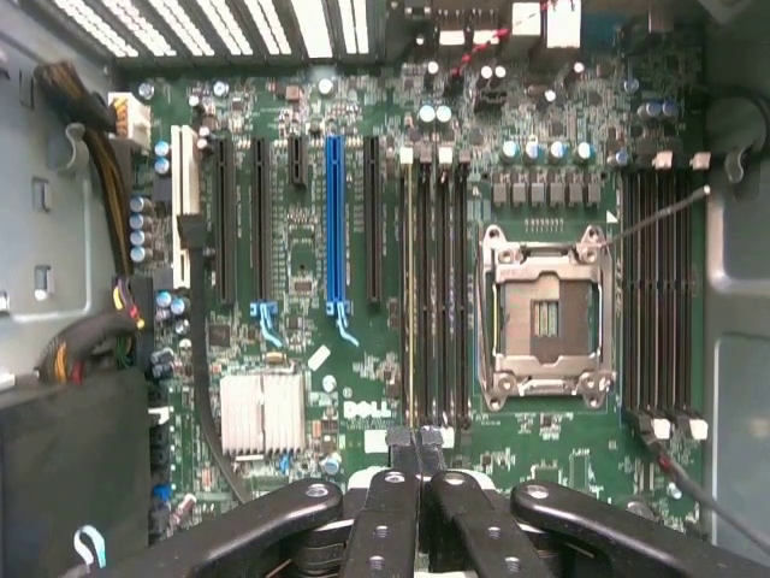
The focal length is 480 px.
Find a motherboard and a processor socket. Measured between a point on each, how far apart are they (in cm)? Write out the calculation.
Motherboard: at (418, 270), depth ~ 26.5 cm
Processor socket: at (544, 294), depth ~ 26.5 cm
Difference across the image ~ 7.2 cm
Depth difference = 26.5 - 26.5 = 0.0 cm
Total distance = sqrt(difference across the image**2 + depth difference**2) = sqrt(7.2**2 + 0.0**2) = 7.2 cm
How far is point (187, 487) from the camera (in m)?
0.271
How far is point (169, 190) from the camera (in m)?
0.261
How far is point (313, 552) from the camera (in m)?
0.092
